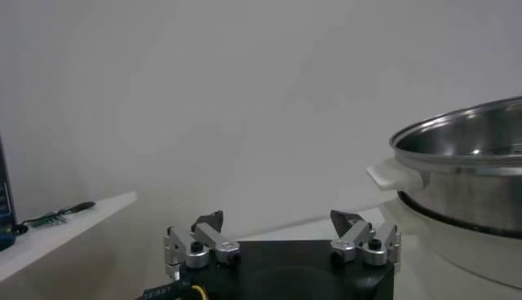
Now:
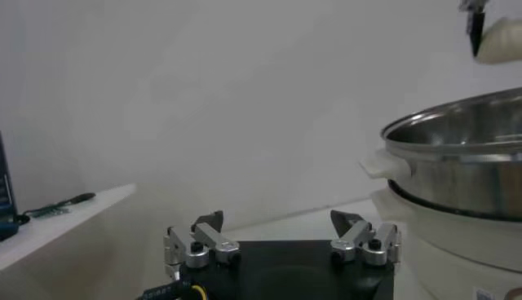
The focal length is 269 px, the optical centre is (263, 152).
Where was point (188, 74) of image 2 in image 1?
[190, 80]
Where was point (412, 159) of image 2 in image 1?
[424, 170]
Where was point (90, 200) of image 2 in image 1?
[90, 209]
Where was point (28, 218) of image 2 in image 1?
[26, 228]
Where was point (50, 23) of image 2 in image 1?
[53, 29]
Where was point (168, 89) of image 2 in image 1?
[170, 95]
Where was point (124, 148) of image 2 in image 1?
[125, 155]
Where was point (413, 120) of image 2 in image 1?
[422, 127]
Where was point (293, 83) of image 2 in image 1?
[297, 89]
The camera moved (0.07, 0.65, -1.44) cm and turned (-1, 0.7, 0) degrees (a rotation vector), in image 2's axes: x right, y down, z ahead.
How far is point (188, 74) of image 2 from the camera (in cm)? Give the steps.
Same point in image 1: (190, 80)
Lens distortion: small
Corrected for the turn = (190, 80) rotated by (1, -0.7, 0) degrees = (186, 75)
Parallax in x = 186 − 188 = -2 px, too small to triangulate
Depth ≈ 66.5 cm
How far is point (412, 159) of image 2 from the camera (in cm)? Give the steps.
Same point in image 1: (424, 170)
Lens distortion: small
Corrected for the turn = (424, 170) rotated by (1, -0.7, 0) degrees = (419, 165)
Parallax in x = 419 − 412 = 7 px, too small to triangulate
Depth ≈ 29.3 cm
